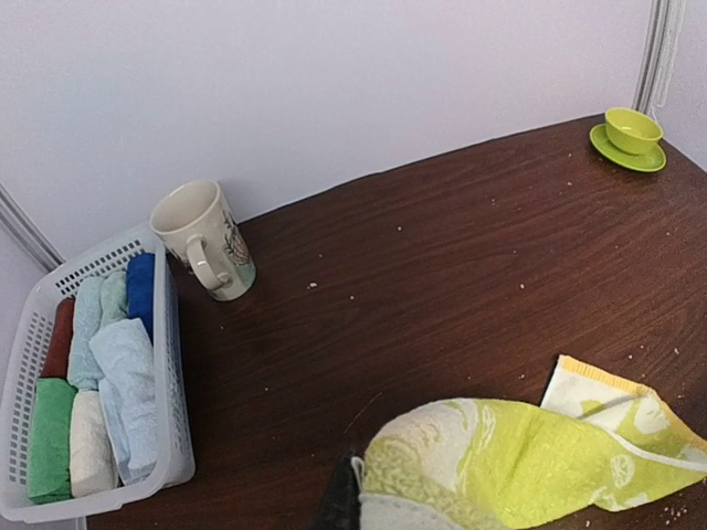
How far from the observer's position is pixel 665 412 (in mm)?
266

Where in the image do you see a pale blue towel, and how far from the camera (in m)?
(120,375), 0.310 m

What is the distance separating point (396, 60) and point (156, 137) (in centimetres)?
34.3

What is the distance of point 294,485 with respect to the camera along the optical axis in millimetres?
308

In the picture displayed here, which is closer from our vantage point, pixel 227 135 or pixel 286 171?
pixel 227 135

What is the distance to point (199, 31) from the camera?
0.348 meters

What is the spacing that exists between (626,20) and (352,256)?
695mm

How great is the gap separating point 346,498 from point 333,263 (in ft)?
1.352

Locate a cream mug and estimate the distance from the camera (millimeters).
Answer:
(204, 237), 374 millimeters

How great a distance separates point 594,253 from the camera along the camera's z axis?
41.6cm

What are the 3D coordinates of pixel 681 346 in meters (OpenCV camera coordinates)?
(0.364, 0.081, 0.314)

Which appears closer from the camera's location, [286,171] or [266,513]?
[266,513]

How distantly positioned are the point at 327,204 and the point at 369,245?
113 millimetres

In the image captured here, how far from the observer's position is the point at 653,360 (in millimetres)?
314

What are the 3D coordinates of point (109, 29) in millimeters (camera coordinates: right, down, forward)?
(-297, -289, 300)

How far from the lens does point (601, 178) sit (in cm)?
50.1

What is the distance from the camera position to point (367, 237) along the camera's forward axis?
49.4 centimetres

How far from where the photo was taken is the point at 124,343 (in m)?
0.319

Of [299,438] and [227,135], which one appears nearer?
[299,438]

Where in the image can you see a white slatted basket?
(171, 364)
